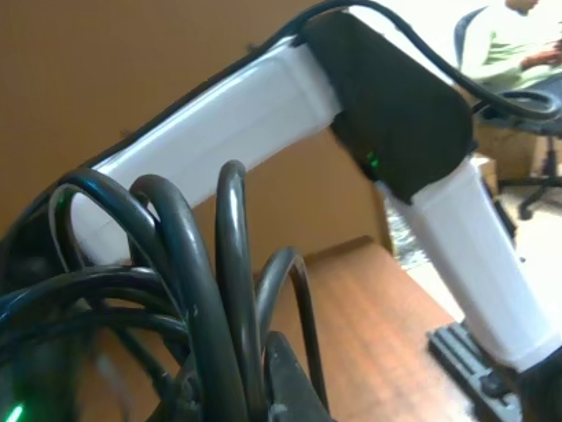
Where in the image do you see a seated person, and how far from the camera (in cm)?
(539, 44), 217.7 cm

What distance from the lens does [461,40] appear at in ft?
7.385

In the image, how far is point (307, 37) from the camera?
25.7 centimetres

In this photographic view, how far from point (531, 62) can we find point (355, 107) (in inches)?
88.88

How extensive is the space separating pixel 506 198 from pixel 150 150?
2.664m

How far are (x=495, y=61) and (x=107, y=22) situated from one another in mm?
2021

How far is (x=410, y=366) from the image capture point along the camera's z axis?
0.624 m

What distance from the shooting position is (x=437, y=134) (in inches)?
10.89

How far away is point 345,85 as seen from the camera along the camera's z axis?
26.2 centimetres

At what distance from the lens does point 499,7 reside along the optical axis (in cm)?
219.4

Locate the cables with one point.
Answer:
(183, 292)

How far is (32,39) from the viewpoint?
72.0cm

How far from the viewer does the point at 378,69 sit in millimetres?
259

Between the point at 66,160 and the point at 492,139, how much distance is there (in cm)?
234.4

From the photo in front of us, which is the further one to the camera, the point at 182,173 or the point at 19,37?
the point at 19,37

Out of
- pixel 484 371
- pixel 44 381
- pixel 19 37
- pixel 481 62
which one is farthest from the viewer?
pixel 481 62

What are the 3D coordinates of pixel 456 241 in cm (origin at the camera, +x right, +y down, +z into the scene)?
(12.5, 2.1, 32.7)

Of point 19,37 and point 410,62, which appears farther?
point 19,37

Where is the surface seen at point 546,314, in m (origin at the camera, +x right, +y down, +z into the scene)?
(0.216, 0.084, 0.379)
